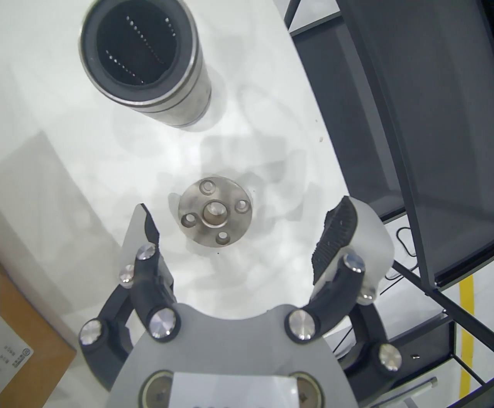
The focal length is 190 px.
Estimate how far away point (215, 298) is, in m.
0.186
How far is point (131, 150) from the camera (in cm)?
14.8
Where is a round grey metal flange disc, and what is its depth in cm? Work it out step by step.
Position in the image: (215, 208)
Opposite edges: (178, 211), (251, 211)
Span in pixels = 251 − 178 = 73 px
Physical span ≈ 5.4 cm
Distance from the camera = focal length × physical span ÷ span in pixels = 190 × 5.4 ÷ 73 = 14.1 cm
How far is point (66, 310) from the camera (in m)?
0.182
